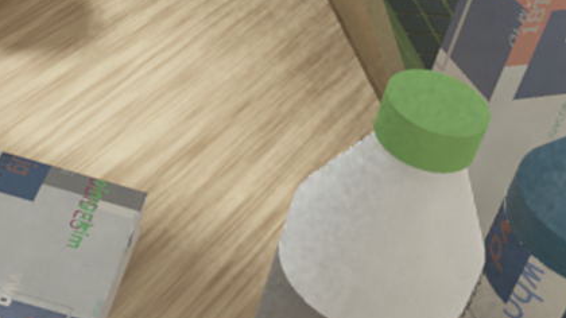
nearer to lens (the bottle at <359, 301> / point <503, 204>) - The bottle at <359, 301>
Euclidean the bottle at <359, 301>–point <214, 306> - 0.142 m
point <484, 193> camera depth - 0.506 m
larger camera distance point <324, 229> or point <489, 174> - Point <489, 174>
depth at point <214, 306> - 0.468 m
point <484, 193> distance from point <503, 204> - 0.079 m
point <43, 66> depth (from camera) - 0.561 m
